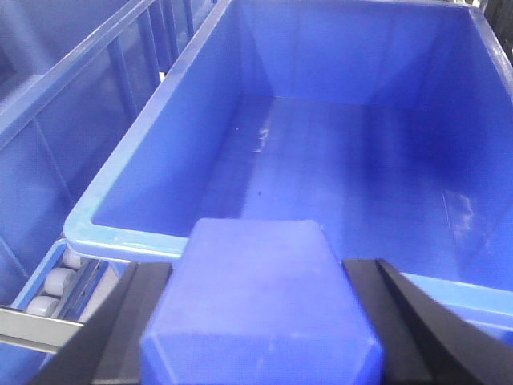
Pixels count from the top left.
the white rollers width estimate: 1.0in
the blue bin z-depth: 10.7in
the white rollers / the blue bin distance: 8.9in
